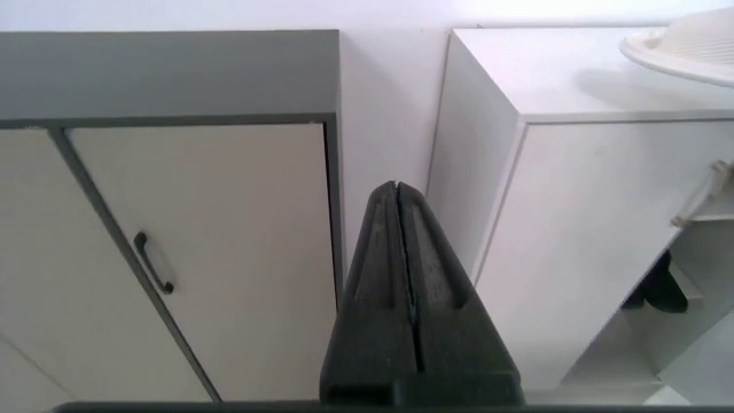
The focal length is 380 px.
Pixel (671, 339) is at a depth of 72.6 cm.
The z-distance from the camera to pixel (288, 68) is 39.7 cm.
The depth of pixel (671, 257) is 72.6 cm.
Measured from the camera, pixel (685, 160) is 37.1 cm away.
